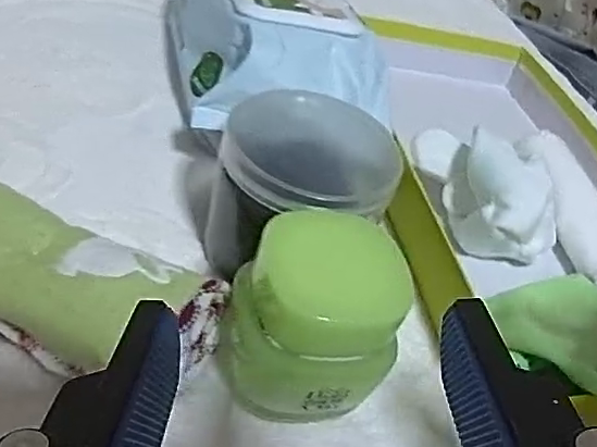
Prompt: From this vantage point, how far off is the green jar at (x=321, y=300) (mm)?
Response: 191

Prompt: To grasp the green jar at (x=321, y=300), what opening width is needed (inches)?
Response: 2.1

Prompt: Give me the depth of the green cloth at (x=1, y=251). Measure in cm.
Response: 19.7

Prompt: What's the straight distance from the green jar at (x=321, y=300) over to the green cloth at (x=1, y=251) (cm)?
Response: 10.3

